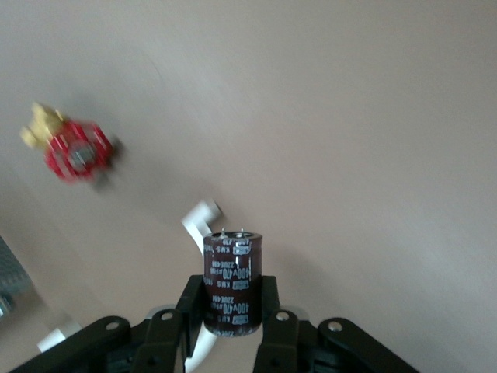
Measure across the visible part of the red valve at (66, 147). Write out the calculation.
Real span ≈ 4.5 cm
Edge pixels: (55, 173), (79, 121)
Apparent span = √((79 - 55)² + (173 - 121)²) = 57 px
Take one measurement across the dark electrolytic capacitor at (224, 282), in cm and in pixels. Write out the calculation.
Real span ≈ 2.8 cm
Edge pixels: (204, 282), (261, 282)
Apparent span = 261 - 204 = 57 px
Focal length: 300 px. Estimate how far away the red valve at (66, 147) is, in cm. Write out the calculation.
Distance from the camera = focal length · real span / apparent span = 300 · 4.5 / 57 = 23.7 cm
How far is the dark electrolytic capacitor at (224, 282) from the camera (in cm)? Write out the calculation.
Distance from the camera = focal length · real span / apparent span = 300 · 2.8 / 57 = 14.7 cm
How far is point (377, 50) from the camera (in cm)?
23.9
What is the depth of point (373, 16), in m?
0.239
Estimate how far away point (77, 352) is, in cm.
9.5
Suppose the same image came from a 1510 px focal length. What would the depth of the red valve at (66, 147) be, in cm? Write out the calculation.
Distance from the camera = focal length · real span / apparent span = 1510 · 4.5 / 57 = 119.2 cm
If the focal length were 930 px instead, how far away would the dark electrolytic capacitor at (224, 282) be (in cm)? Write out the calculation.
Distance from the camera = focal length · real span / apparent span = 930 · 2.8 / 57 = 45.7 cm
